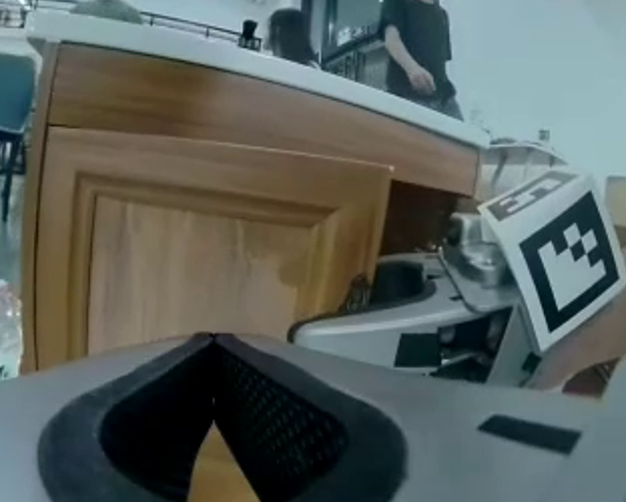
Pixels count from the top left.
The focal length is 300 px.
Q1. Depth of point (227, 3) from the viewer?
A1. 4.981 meters

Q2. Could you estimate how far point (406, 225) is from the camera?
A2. 0.580 meters

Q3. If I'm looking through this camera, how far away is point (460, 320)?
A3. 0.165 meters

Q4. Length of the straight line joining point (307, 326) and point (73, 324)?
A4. 0.214 meters

